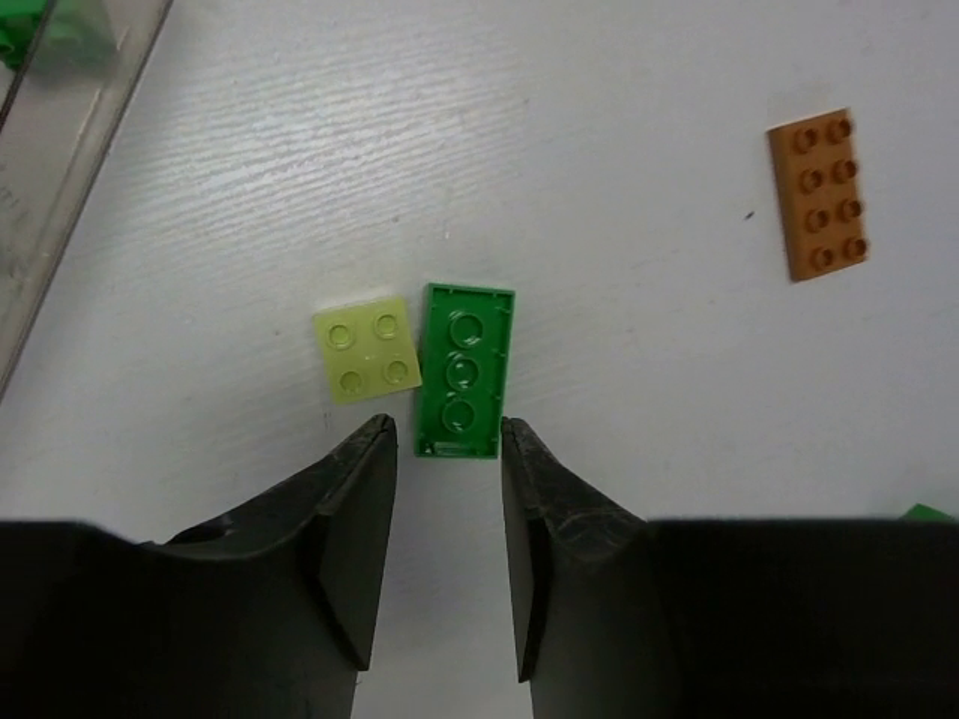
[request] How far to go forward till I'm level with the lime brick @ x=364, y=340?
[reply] 5.0 centimetres
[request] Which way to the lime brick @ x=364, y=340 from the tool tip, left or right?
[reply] left
